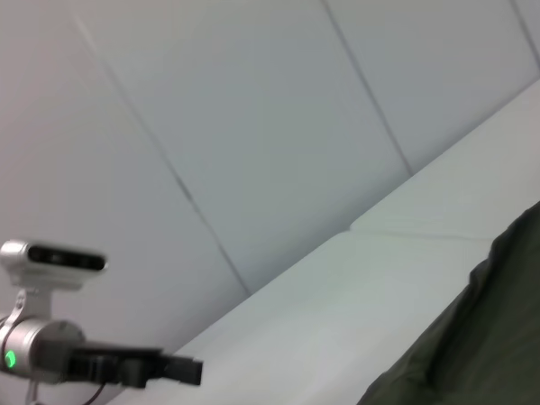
The spot at pixel (116, 199) has a depth from the camera of 89.8 cm.
Along the camera's viewing axis, the spot at pixel (251, 76) is 96.2 cm out.
The spot at pixel (97, 117) has a depth from the camera of 88.0 cm.
The spot at pixel (327, 69) sits 100.6 cm from the camera.
The estimated depth of the spot at pixel (419, 9) from the camera is 105.8 cm.
The vector from the spot at pixel (136, 18) to the spot at pixel (97, 117) has a length of 17.3 cm.
The spot at pixel (136, 18) sits 88.9 cm from the camera.
Along the camera's viewing axis, the spot at pixel (302, 151) is 100.2 cm out.
